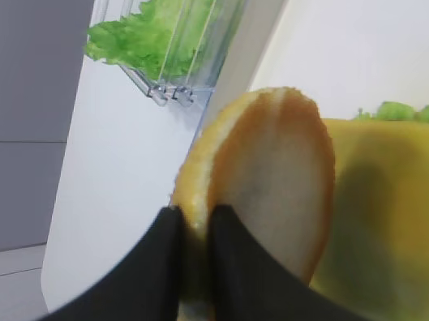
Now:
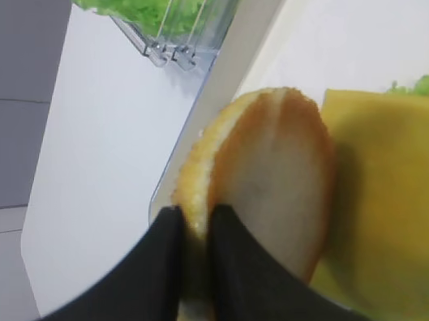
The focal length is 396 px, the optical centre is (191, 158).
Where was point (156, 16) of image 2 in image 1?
[157, 62]
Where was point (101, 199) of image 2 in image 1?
[116, 231]
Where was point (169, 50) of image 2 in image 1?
[169, 91]
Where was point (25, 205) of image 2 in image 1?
[44, 243]
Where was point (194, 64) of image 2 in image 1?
[192, 101]
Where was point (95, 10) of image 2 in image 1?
[104, 60]
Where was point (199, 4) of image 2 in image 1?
[193, 50]
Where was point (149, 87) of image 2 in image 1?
[156, 123]
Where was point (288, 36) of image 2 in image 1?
[273, 72]
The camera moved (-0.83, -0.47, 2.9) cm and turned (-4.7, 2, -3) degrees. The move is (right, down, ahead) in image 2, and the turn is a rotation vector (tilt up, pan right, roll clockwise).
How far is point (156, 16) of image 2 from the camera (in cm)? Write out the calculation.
In image 1: (157, 62)
Lens distortion: small
Without the rotation = (157, 62) rotated by (4.7, -2, 3) degrees = (148, 24)
Parallax in x = 148 − 156 = -8 px, too small to triangulate
Depth by eye ≈ 25.8 cm
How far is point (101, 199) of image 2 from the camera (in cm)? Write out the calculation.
In image 1: (116, 231)
Lens distortion: small
Without the rotation = (116, 231) rotated by (4.7, -2, 3) degrees = (100, 194)
Parallax in y = 194 − 199 = -5 px, too small to triangulate
Depth by eye ≈ 48.0 cm
